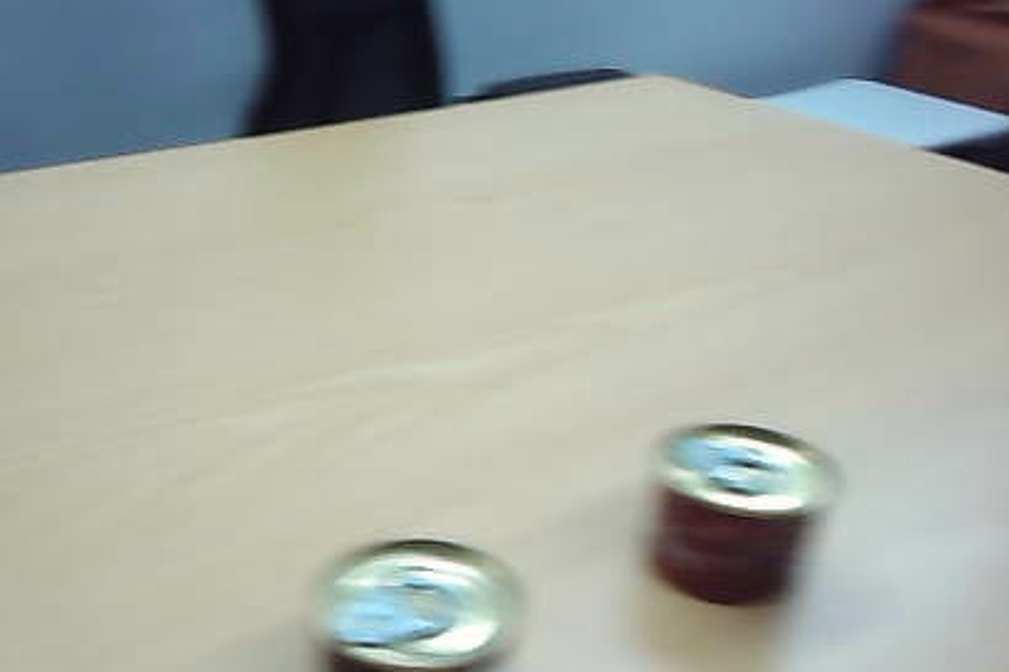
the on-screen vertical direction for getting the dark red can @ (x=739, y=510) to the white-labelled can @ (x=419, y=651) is down
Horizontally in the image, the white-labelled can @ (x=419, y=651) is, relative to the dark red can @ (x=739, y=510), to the left.
